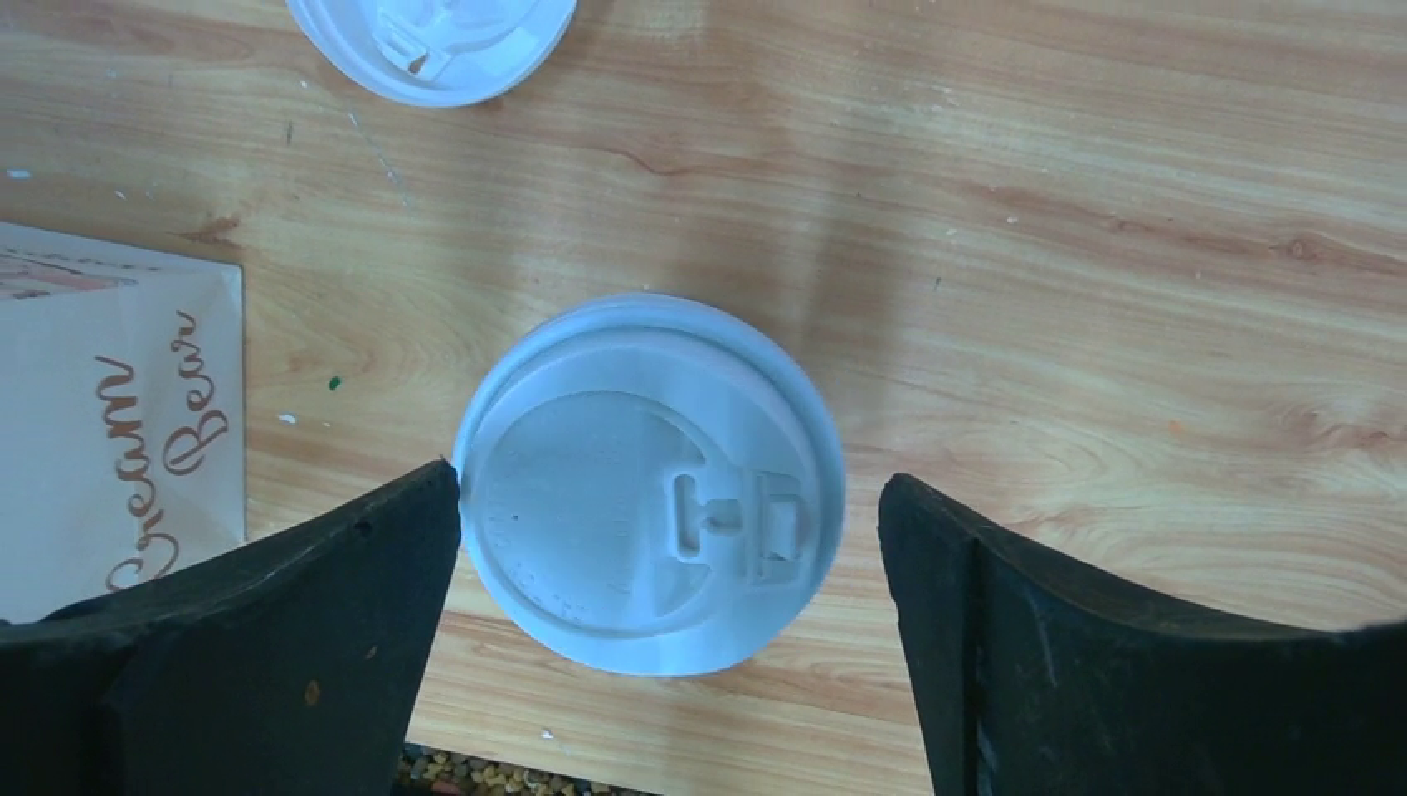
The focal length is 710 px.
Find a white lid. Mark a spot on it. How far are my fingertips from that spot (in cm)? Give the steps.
Where the fingertips would meet: at (667, 480), depth ≈ 14.9 cm
White lid: at (652, 465), depth ≈ 13.1 cm
Ahead = object depth - fingertip depth = 13.1 - 14.9 = -1.8 cm
Right of the fingertips ≈ -0.2 cm
Down from the fingertips ≈ -0.5 cm
Straight-line distance = √(ahead² + right² + down²) = √((-1.8)² + (-0.2)² + (-0.5)²) = 1.9 cm
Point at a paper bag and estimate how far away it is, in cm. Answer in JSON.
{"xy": [120, 314], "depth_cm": 20.6}
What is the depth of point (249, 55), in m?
0.24
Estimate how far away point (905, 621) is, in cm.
13.0
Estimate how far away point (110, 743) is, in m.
0.06
